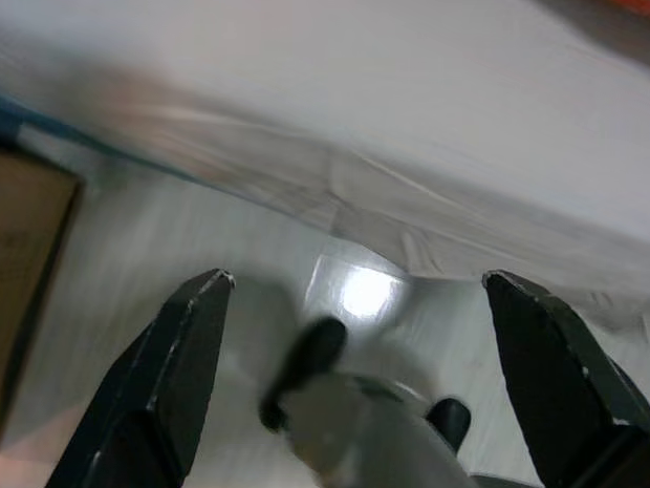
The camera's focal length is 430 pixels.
The z-distance from the camera to the spot at x=185, y=385 is 0.080 metres.
The estimated depth of the spot at x=236, y=469 from the camera is 0.683 metres.
The range from the camera to the spot at x=2, y=415 is 0.607 metres.
Seen from the camera, the spot at x=310, y=238 lies at a depth of 0.692 metres.
The direct distance between the spot at x=236, y=469 and the spot at x=170, y=253 works out to 0.362 metres.
